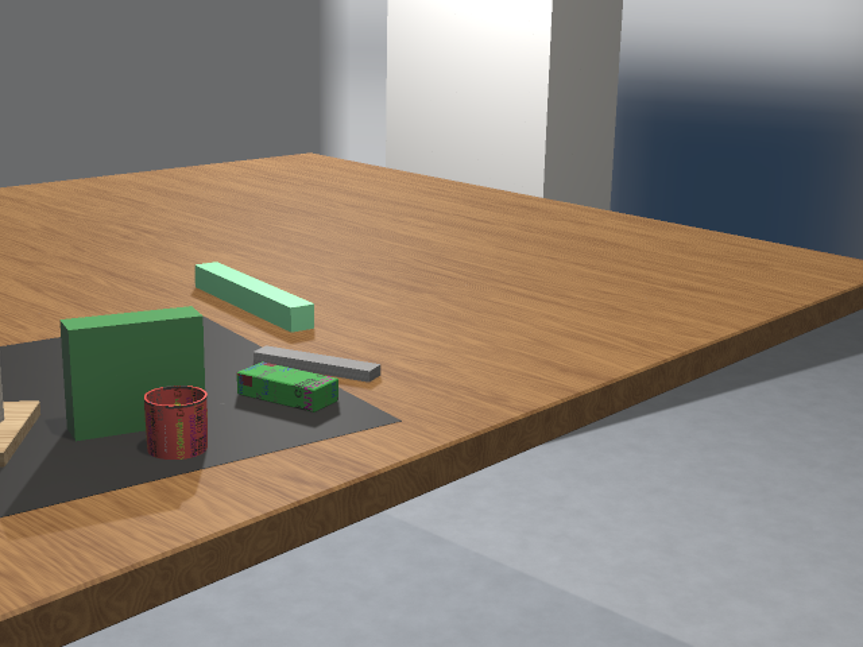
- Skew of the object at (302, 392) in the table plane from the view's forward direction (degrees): 59
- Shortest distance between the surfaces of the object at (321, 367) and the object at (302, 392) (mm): 38
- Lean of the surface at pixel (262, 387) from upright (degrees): 0
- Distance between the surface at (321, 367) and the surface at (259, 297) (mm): 162
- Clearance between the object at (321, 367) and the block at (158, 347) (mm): 104
